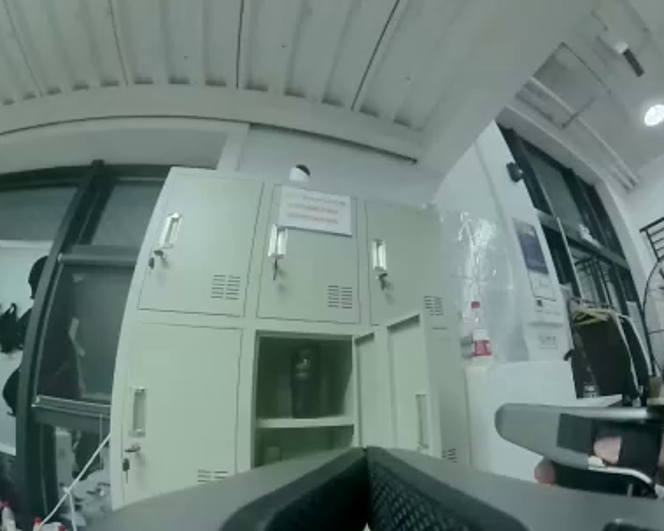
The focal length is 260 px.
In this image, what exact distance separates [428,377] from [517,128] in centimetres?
490.6

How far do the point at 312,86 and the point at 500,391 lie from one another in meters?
1.973

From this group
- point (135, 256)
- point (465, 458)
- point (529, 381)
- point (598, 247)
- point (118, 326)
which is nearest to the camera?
point (465, 458)

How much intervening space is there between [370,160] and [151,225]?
1.442 m

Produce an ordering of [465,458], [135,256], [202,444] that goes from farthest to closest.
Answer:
[135,256]
[465,458]
[202,444]

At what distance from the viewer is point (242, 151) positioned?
1.552 meters

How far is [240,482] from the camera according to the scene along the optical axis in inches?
2.57

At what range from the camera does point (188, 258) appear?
0.676 metres

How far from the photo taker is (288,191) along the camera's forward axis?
2.785ft

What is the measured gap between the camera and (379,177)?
171.4 centimetres

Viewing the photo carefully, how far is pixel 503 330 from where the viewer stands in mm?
1009

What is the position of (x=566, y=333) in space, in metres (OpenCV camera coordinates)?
(1.866, 0.469, 1.582)

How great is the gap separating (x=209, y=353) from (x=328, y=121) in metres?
1.618

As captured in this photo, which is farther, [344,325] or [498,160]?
[498,160]

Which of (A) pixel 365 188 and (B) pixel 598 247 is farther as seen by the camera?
(B) pixel 598 247

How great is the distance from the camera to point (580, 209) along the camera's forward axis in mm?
3552

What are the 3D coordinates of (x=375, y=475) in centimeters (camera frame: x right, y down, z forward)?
(1.6, 8.2, 8.2)

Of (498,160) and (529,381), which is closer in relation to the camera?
(529,381)

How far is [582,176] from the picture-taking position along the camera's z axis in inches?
157.48

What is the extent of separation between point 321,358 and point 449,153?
1715 mm

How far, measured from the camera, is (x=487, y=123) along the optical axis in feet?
4.948

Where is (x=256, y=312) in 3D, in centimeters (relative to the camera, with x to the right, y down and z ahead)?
(-19.0, 11.4, 64.9)

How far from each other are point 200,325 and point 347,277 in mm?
406
